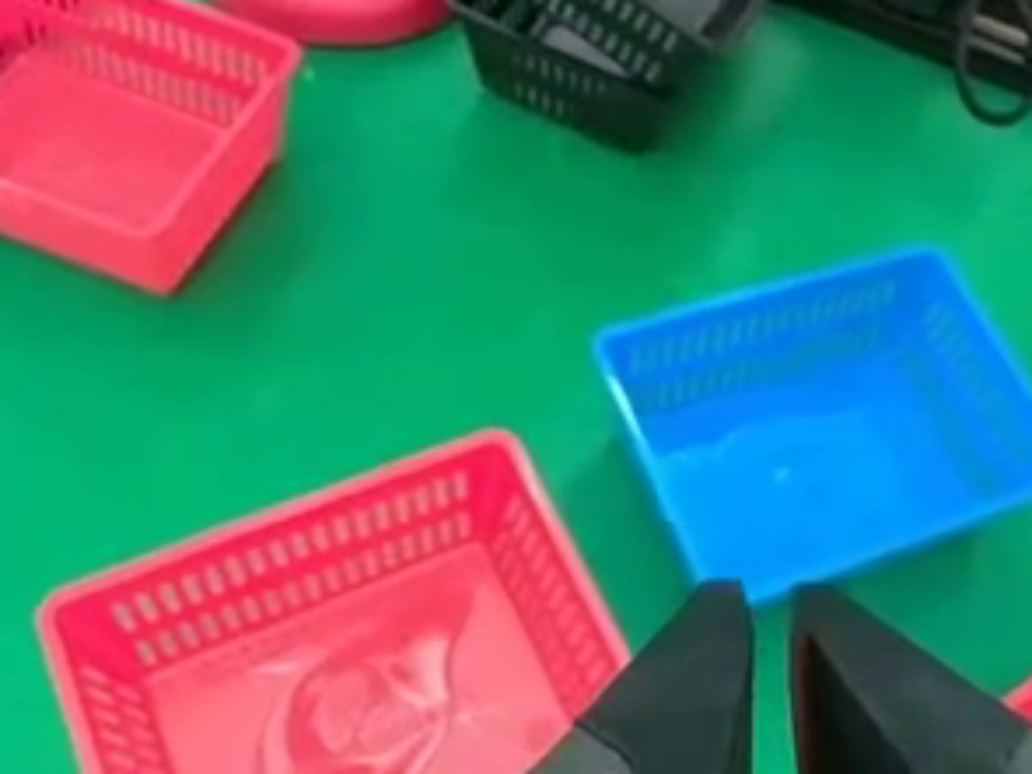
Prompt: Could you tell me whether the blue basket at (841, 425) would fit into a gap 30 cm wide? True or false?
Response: true

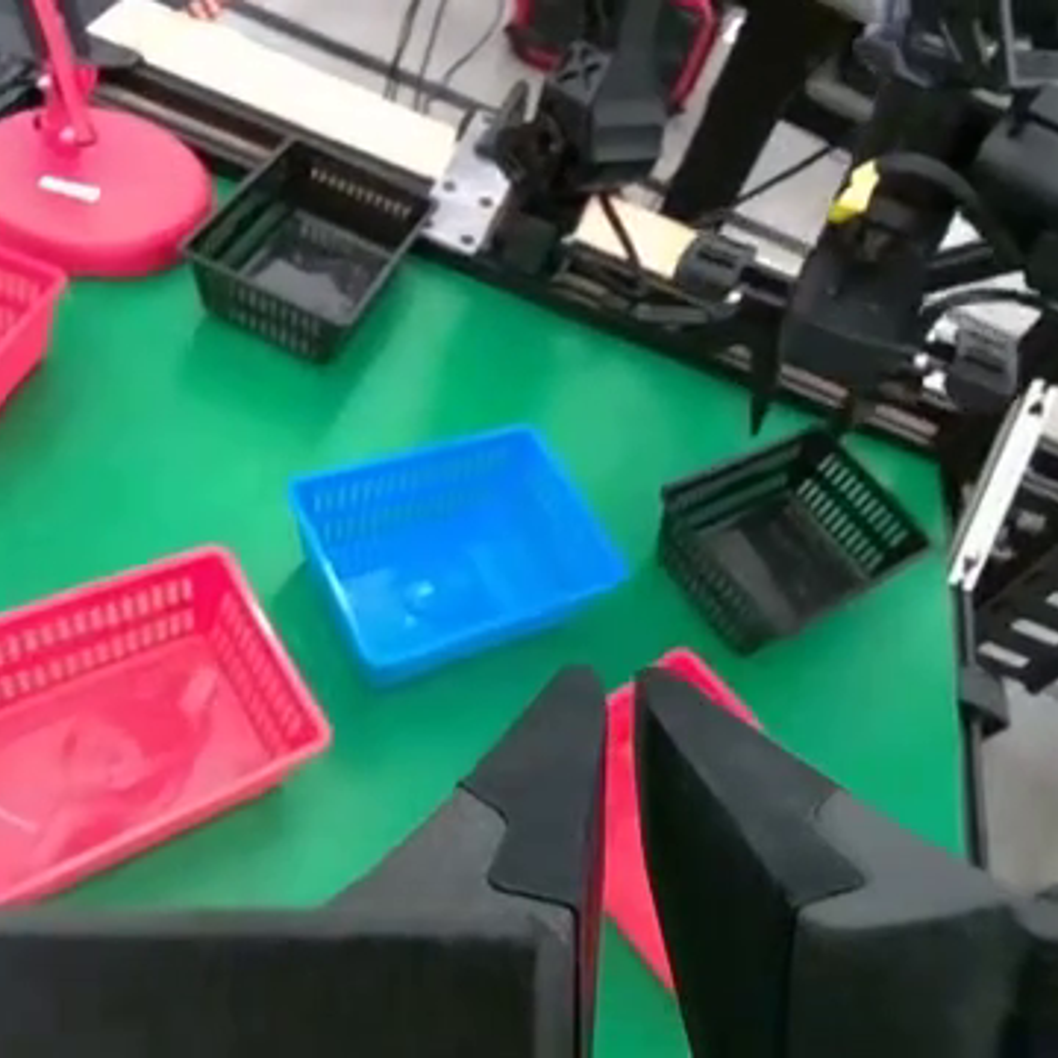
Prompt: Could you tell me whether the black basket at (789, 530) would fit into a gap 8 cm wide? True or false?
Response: false

